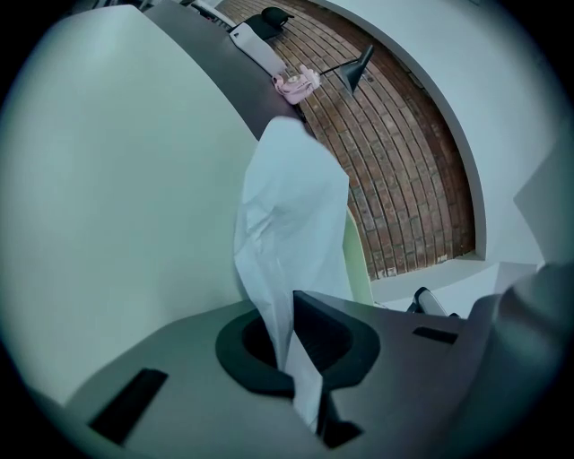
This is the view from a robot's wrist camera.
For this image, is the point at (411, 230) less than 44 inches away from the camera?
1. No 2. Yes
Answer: 2.
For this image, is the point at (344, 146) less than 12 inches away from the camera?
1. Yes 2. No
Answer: 2.
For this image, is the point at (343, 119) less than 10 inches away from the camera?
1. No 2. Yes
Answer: 1.
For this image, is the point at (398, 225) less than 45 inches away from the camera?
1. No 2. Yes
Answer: 2.
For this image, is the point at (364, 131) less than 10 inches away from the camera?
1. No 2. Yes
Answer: 1.
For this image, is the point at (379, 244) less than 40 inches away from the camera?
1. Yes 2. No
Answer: 1.
